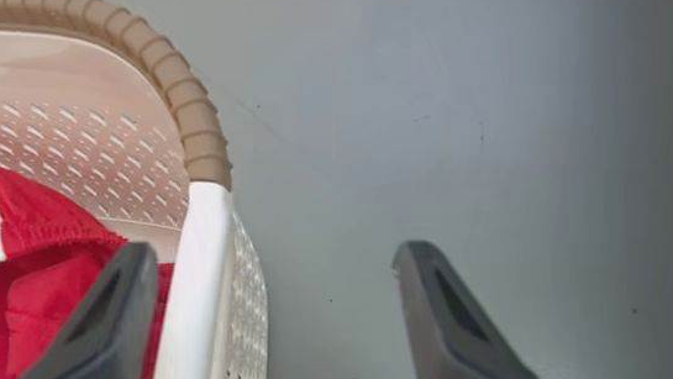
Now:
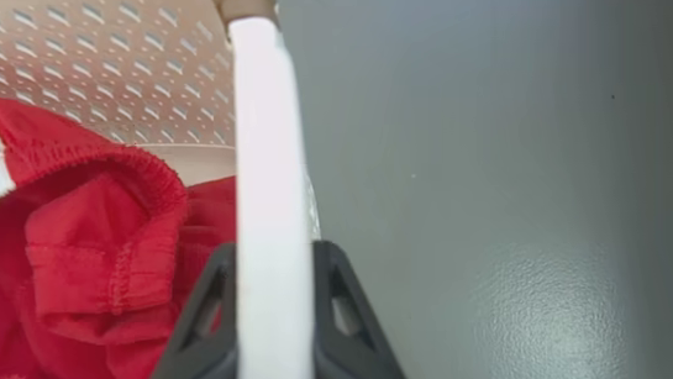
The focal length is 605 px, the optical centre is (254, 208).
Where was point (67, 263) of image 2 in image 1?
[40, 332]
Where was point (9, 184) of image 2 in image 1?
[0, 255]
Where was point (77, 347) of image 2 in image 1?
out of view
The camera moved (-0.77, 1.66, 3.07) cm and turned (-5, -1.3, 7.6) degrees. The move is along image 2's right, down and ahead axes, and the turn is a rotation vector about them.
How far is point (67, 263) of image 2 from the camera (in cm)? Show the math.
In image 1: (40, 332)
Lens distortion: small
Corrected for the turn = (40, 332) rotated by (5, 1.3, -7.6) degrees = (73, 303)
Shift in y = 303 − 263 = 40 px
Pixels from centre = 303 − 208 = 95 px
Depth = (focal length × move down − pixels from centre × move ahead) / shift = (605 × 1.66 − 95 × 3.07) / 40 = (1004.3 − 291.65) / 40 = 712.65 / 40 = 17.8 cm
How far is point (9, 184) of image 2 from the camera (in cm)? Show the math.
In image 1: (0, 255)
Lens distortion: small
Corrected for the turn = (0, 255) rotated by (5, 1.3, -7.6) degrees = (22, 234)
Shift in y = 234 − 184 = 50 px
Pixels from centre = 234 − 208 = 26 px
Depth = (focal length × move down − pixels from centre × move ahead) / shift = (605 × 1.66 − 26 × 3.07) / 50 = (1004.3 − 79.82) / 50 = 924.48 / 50 = 18.5 cm
